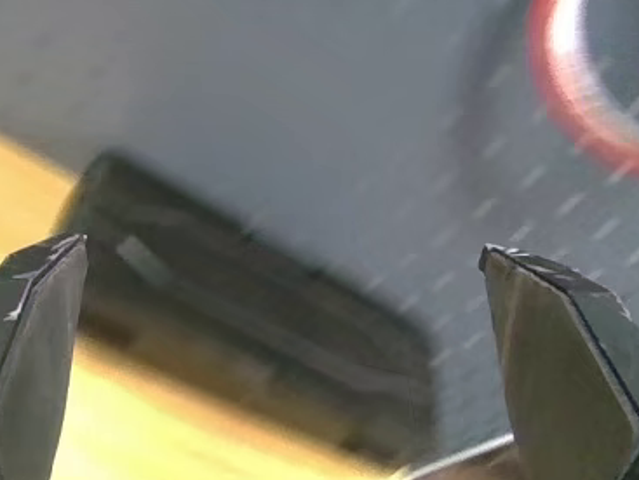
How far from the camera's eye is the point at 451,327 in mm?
375

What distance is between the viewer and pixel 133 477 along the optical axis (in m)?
0.255

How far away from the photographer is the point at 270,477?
0.295 m

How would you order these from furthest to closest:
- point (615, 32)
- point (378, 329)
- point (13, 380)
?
point (378, 329) > point (615, 32) > point (13, 380)

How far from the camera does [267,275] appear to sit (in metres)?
0.313

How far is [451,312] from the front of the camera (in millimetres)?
367

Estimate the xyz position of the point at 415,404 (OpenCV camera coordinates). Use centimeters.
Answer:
(4.3, 7.5, 32.9)

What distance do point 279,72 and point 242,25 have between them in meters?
0.024

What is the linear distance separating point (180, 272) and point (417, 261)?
11.9 centimetres

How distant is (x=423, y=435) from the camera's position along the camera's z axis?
324 mm

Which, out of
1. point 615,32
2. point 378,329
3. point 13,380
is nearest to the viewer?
point 13,380

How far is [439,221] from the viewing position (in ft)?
1.053

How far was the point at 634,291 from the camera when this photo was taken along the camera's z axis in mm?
350

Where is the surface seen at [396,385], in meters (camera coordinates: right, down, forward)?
(0.035, 0.067, 0.329)

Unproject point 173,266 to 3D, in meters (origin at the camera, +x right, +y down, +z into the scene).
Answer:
(-0.060, 0.011, 0.280)

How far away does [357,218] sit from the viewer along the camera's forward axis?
32.0 cm

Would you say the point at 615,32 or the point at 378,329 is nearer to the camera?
the point at 615,32

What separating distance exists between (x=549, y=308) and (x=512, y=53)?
0.176 metres

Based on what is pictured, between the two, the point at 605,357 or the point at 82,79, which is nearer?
the point at 605,357

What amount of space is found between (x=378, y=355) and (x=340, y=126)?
0.369 ft

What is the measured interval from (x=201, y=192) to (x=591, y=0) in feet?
0.556

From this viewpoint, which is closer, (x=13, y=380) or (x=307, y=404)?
(x=13, y=380)

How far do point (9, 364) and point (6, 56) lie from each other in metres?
0.223
